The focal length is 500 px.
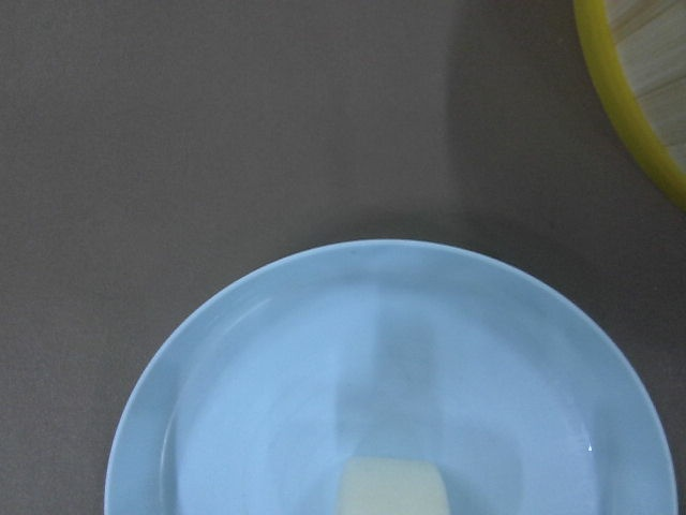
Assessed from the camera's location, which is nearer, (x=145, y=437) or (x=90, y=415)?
(x=145, y=437)

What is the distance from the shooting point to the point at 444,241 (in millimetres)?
186

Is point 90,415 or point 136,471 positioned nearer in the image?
point 136,471

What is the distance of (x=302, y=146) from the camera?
18.6cm

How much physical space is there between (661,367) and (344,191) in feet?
0.449

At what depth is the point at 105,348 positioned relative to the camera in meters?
0.194

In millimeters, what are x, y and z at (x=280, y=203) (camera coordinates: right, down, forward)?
(-24, -21, 188)

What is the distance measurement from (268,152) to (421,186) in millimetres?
59

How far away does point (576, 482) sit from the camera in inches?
7.23

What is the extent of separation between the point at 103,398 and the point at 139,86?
121mm

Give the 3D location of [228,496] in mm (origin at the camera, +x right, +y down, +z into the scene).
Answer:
(-43, 89, 187)

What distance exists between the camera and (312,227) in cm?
18.8

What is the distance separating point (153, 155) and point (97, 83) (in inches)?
1.35

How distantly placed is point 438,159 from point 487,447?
0.109m

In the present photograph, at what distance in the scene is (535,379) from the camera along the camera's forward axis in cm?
18.3

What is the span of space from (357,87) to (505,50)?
0.181 feet

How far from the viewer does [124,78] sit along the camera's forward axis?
18.6cm

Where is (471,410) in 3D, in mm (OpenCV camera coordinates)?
(47, 56, 184)

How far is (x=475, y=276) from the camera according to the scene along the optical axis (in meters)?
0.174

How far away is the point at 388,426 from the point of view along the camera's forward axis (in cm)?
18.6
